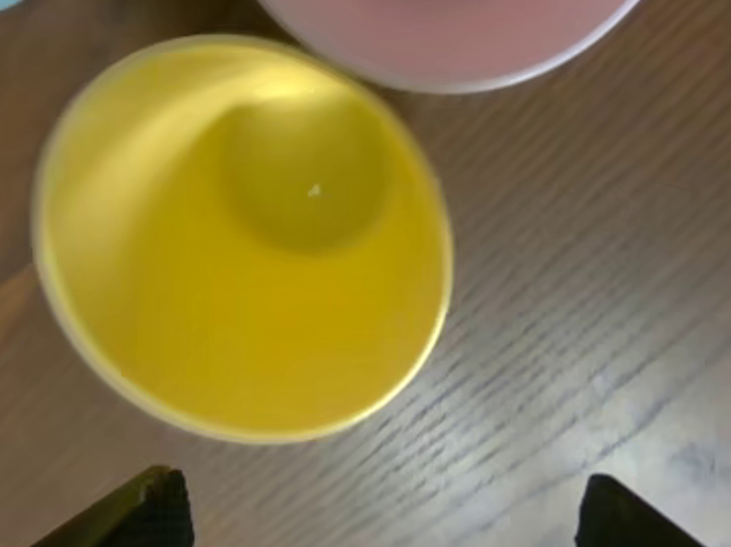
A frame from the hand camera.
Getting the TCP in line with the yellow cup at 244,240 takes 0.039m left and 0.003m up.
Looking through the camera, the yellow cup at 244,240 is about 0.192m away.
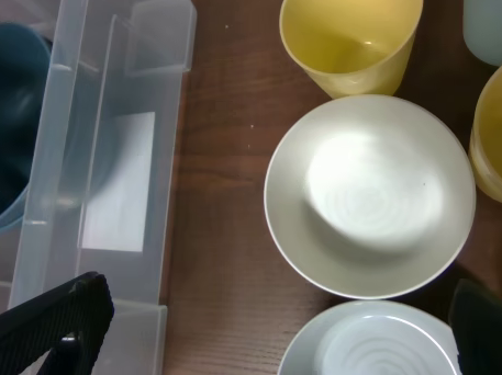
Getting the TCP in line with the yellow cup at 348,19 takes 0.048m right and 0.068m up.
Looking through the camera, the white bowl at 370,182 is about 0.248m away.
